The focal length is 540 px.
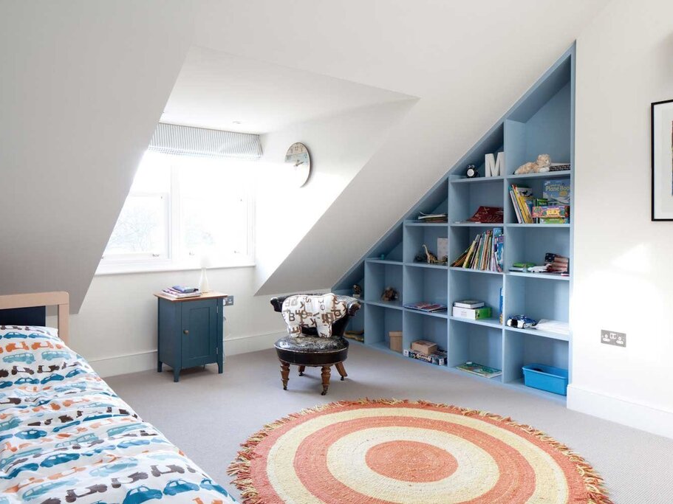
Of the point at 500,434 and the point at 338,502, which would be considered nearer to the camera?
the point at 338,502

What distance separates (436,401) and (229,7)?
9.05 ft

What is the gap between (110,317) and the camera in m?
4.28

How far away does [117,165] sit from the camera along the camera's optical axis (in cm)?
294

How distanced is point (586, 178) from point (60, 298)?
338 centimetres

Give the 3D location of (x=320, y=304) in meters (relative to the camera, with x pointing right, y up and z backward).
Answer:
(-0.12, -0.39, -4.01)

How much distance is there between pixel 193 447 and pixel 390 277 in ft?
9.56

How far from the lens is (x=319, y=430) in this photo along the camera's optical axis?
3.22 m

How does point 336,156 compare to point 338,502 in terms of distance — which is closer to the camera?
point 338,502

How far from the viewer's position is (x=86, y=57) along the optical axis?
7.65 ft

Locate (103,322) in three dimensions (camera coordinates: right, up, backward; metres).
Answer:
(-1.84, -0.55, -4.24)

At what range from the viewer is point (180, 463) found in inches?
63.6

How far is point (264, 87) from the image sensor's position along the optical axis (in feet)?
11.3

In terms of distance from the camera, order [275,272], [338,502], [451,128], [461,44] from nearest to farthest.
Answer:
1. [338,502]
2. [461,44]
3. [451,128]
4. [275,272]

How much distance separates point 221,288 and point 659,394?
11.2 ft

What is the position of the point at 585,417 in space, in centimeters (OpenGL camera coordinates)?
(157, -105, -347)

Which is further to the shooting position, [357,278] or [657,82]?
[357,278]

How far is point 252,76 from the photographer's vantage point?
3.19m

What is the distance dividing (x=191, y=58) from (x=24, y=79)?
2.67ft

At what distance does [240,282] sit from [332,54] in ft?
8.85

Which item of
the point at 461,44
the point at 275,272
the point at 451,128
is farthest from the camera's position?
the point at 275,272

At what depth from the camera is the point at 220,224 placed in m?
5.01

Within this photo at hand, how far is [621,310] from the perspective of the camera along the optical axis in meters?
3.35
